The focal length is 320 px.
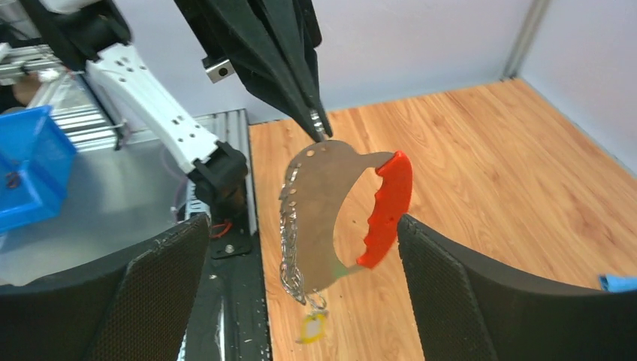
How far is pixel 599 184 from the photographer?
59.7 centimetres

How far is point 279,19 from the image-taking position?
0.517 feet

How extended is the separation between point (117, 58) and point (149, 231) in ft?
0.994

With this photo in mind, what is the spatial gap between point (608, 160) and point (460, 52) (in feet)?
1.304

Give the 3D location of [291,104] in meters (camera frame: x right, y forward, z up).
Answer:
(-0.012, 0.165, 0.038)

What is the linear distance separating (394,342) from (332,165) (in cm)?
37.1

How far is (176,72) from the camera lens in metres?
0.721

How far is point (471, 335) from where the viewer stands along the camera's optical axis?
0.265 ft

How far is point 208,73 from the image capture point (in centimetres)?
20.8

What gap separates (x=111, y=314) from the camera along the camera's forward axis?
0.079 meters

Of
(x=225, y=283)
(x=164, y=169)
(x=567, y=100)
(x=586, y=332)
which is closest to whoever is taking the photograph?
(x=586, y=332)

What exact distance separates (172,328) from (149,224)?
55.4 cm

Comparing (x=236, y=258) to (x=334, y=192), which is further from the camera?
(x=236, y=258)

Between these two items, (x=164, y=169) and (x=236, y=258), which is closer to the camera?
(x=236, y=258)

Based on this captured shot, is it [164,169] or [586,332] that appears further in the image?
[164,169]

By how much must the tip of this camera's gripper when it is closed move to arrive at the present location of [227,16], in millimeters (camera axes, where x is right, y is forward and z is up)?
(-36, 6, 98)

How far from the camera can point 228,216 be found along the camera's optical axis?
0.571 m

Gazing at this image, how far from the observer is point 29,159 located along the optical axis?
0.579 metres

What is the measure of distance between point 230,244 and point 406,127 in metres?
0.459

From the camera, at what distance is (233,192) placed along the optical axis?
0.543 metres

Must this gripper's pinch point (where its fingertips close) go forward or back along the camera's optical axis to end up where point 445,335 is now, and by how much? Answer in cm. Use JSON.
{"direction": "back", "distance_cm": 5.2}

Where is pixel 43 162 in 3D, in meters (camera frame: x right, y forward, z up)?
(-0.527, 0.618, 0.032)

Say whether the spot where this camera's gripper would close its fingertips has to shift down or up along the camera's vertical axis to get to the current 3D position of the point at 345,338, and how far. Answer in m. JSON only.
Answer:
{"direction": "down", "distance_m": 0.205}

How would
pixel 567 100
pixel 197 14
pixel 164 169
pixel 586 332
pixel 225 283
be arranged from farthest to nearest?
pixel 567 100, pixel 164 169, pixel 225 283, pixel 197 14, pixel 586 332

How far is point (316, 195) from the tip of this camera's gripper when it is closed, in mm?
34

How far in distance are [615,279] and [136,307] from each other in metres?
0.628

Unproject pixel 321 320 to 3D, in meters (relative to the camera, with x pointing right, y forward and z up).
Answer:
(0.008, 0.469, -0.207)
